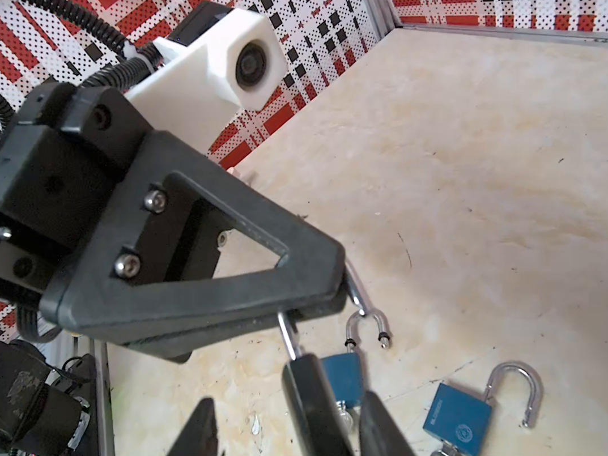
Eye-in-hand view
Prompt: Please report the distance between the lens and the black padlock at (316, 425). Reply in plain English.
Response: Approximately 8.4 cm.

